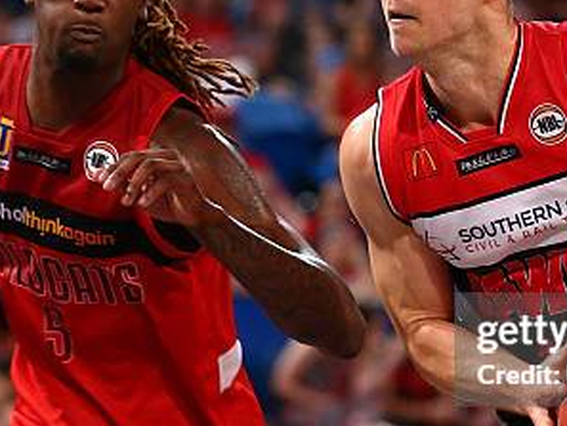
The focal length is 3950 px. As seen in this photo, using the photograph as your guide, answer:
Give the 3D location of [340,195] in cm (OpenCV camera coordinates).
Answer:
(31, -9, 2119)

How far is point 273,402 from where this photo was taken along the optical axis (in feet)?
64.8

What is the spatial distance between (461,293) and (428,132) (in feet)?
1.59

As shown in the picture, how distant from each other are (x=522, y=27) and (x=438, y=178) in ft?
1.47

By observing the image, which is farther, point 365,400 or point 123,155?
point 365,400

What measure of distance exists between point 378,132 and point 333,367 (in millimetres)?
10021

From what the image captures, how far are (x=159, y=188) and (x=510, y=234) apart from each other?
5.00ft

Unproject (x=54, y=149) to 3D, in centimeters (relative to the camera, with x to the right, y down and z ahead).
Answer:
(-52, -14, 899)

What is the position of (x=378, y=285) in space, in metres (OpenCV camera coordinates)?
(0.23, 0.18, 9.58)

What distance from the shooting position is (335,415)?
62.1 ft

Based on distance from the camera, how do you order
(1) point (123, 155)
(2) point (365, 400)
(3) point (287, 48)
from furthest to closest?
1. (3) point (287, 48)
2. (2) point (365, 400)
3. (1) point (123, 155)

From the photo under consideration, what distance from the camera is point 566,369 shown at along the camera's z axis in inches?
339

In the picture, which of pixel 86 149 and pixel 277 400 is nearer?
pixel 86 149

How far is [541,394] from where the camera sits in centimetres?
877

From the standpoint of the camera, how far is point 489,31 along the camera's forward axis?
920 centimetres

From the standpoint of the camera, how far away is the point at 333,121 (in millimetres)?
24077

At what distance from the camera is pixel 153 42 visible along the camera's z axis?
9507mm

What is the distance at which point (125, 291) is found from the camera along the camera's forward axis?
891 centimetres

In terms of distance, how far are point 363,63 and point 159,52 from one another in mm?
14630

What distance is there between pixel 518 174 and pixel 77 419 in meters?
1.16

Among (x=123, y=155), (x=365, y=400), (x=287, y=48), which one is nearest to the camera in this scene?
(x=123, y=155)

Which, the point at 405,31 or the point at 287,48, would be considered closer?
the point at 405,31

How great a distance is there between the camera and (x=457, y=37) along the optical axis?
9152mm
